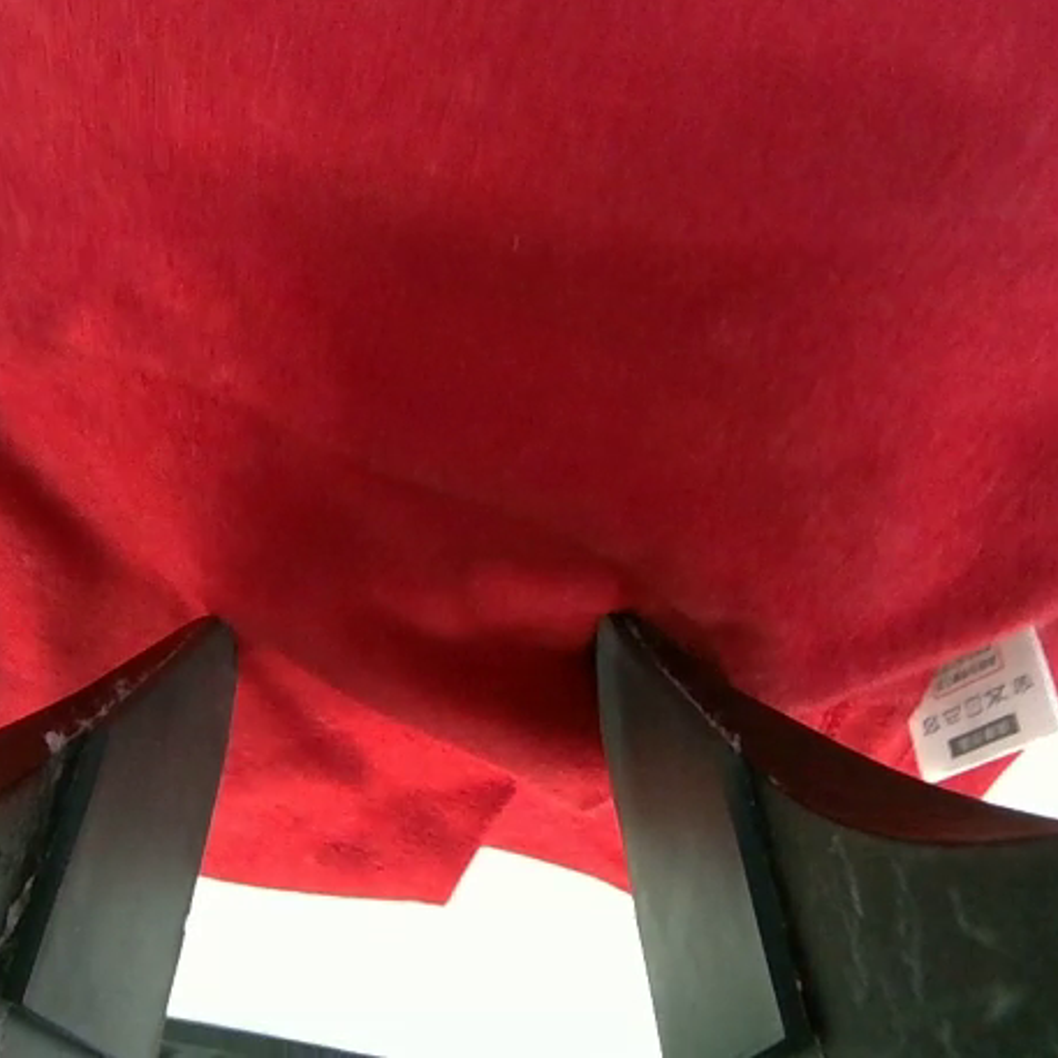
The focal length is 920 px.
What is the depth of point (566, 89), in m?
0.10
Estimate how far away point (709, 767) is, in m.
0.09
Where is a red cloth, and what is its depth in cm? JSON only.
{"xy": [403, 311], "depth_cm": 11.5}
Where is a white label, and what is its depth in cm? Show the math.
Location: (989, 704)
Endpoints: (910, 733), (1052, 676)
Span in the image = sqrt((1052 - 910)^2 + (733 - 676)^2) = 153 px
Actual span: about 2.3 cm
Depth = focal length * actual span / span in the image = 920 * 2.3 / 153 = 13.8 cm
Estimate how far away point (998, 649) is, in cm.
13.7
